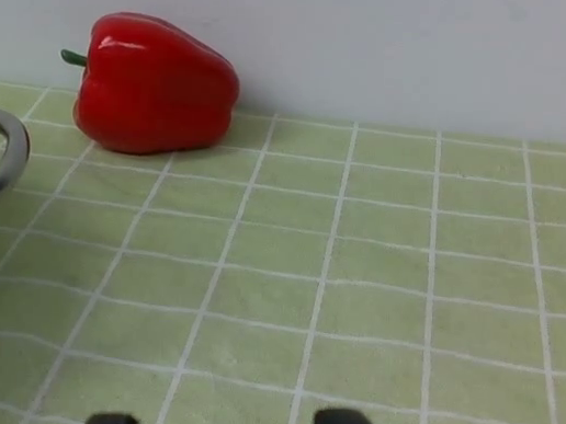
Input: Measure how far the spot at (172, 409) and the pepper at pixel (151, 81) are from each other.
Output: About 208 millimetres.
Input: the depth at the spot at (126, 392)?
Output: I'd estimate 386 millimetres.
Input: Depth of the pepper at pixel (151, 81) from the viewer?
Output: Its depth is about 525 millimetres.
Input: The spot at (375, 75) — depth?
Output: Somewhere near 595 millimetres.
